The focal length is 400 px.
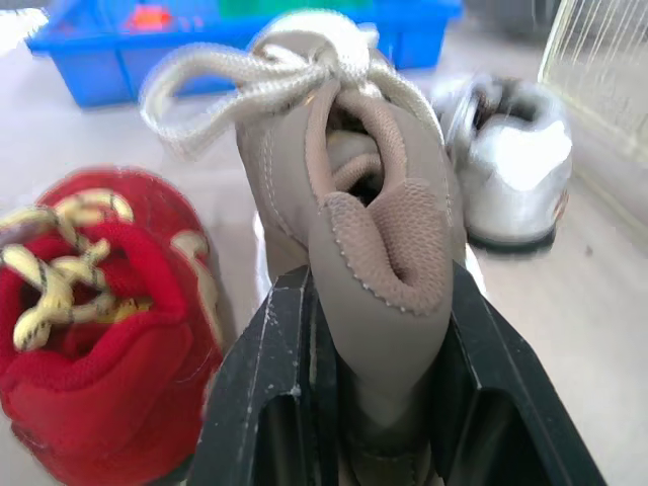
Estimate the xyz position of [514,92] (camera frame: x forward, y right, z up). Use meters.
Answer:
(0.207, 0.098, 0.078)

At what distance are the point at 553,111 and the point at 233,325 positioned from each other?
178 mm

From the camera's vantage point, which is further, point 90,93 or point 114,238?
point 90,93

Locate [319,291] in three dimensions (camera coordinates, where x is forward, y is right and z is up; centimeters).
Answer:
(6.1, -0.1, -0.8)

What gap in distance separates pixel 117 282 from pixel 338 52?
9.0cm

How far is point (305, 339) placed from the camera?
0.06m

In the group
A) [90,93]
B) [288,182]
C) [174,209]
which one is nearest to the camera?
[288,182]

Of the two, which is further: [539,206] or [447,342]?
[539,206]

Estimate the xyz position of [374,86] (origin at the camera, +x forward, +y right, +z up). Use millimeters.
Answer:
(98, 12, 38)

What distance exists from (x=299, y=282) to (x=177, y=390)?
62 millimetres

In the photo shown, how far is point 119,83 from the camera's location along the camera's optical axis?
302 mm

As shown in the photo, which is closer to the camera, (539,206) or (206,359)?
(206,359)

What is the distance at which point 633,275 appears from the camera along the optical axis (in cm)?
18.1

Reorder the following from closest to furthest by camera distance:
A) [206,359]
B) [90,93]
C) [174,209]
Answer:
[206,359], [174,209], [90,93]

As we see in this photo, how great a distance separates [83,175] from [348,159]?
120 mm

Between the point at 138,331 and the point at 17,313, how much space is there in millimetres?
35

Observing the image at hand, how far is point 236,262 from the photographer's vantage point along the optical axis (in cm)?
18.3

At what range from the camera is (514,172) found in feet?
0.62

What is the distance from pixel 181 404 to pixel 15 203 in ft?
0.62

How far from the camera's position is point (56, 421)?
3.68 inches

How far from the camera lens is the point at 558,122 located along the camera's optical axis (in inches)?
7.44

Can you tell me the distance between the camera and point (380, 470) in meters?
0.07

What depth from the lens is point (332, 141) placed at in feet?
0.29
